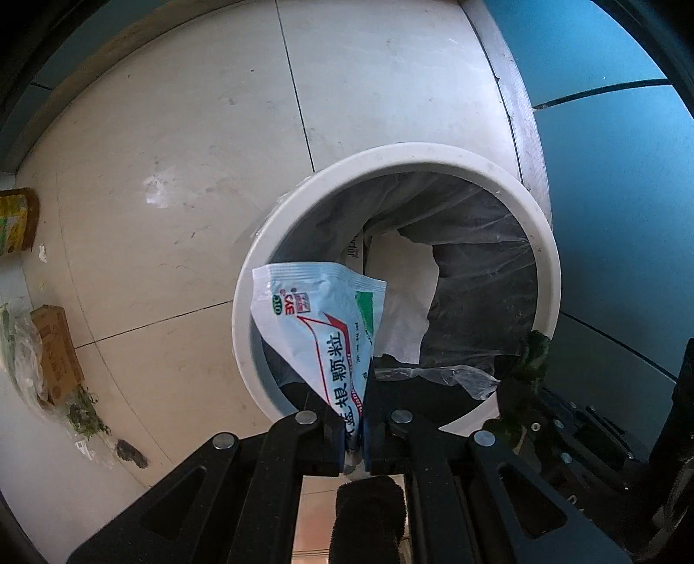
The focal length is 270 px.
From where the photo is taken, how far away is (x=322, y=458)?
0.068 m

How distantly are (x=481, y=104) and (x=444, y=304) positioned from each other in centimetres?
38.0

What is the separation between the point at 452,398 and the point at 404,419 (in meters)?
0.183

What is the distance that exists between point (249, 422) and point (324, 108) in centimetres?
57.5

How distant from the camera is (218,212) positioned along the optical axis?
0.349 metres

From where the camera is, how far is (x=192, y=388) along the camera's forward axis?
422mm

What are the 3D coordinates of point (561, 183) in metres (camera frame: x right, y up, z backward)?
(0.341, 0.181, -0.294)

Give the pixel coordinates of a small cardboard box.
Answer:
(57, 360)

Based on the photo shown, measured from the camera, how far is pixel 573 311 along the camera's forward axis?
34.0cm

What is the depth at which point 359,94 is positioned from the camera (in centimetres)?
32.3

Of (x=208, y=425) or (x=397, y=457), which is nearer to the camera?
(x=397, y=457)

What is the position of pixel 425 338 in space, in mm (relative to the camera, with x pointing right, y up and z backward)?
(85, -47, -286)

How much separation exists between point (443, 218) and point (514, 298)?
0.345ft

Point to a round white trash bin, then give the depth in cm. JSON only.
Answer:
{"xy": [434, 154], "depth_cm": 14.0}

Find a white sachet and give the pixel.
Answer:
(321,330)

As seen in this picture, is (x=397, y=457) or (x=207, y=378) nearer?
(x=397, y=457)

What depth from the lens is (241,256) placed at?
0.374m

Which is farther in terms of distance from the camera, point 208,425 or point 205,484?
point 208,425

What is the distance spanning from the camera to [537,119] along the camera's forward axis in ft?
0.925

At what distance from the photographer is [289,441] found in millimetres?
69
